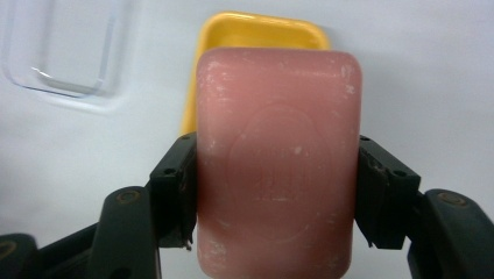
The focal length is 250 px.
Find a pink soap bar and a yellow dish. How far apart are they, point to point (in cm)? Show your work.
Pink soap bar: at (279, 95), depth ≈ 6.5 cm
Yellow dish: at (233, 28), depth ≈ 18.5 cm
Offset across the image ≈ 7.2 cm
Depth offset = 18.5 - 6.5 = 12.0 cm
Distance = sqrt(offset across the image^2 + depth offset^2) = sqrt(7.2^2 + 12.0^2) = 14.0 cm
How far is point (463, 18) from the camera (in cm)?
18.8
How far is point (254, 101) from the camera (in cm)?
6.5
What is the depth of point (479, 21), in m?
0.187
